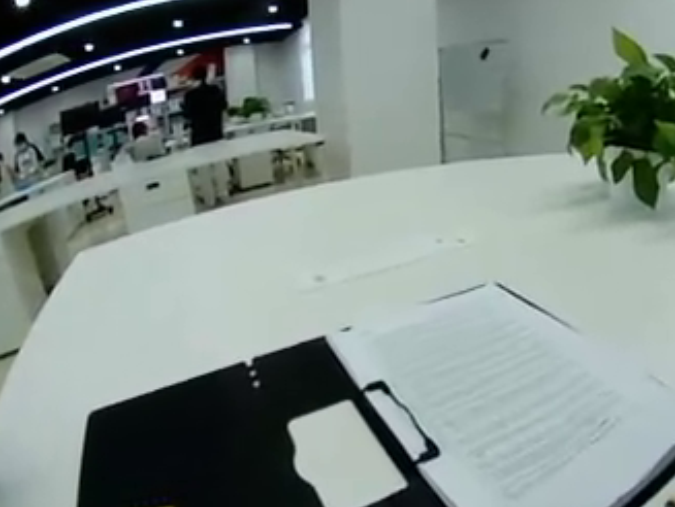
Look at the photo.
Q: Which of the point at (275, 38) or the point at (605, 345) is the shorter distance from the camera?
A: point at (605, 345)
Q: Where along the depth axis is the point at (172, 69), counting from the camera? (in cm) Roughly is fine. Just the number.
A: 646
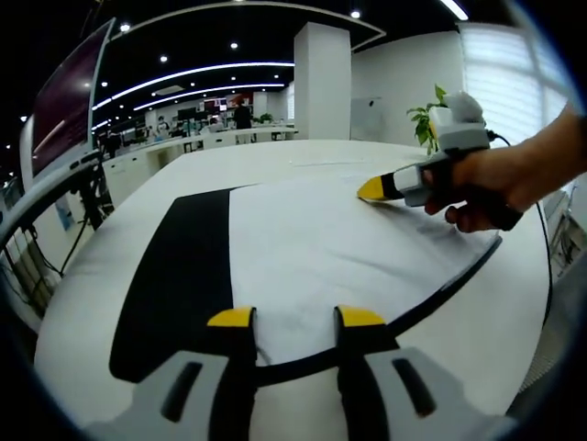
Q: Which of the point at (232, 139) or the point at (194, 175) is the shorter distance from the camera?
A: point at (194, 175)
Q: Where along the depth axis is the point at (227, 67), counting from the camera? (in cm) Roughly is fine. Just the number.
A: 372
